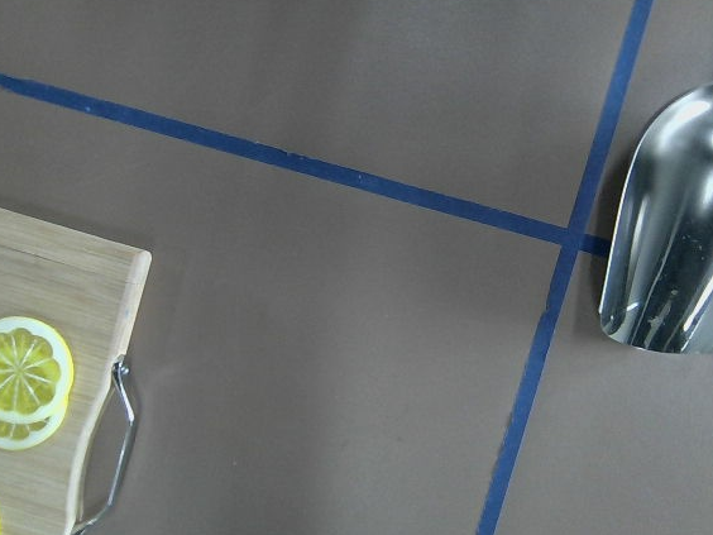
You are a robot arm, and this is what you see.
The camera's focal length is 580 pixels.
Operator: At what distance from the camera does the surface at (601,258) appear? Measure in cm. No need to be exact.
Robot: 34 cm
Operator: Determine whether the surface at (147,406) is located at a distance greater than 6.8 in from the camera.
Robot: yes
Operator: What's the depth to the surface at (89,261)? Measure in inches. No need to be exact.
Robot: 13 in
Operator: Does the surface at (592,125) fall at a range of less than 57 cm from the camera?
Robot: yes
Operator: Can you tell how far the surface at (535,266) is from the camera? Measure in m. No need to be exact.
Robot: 0.34 m
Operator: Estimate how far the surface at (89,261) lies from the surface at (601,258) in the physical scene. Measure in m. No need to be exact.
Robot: 0.29 m
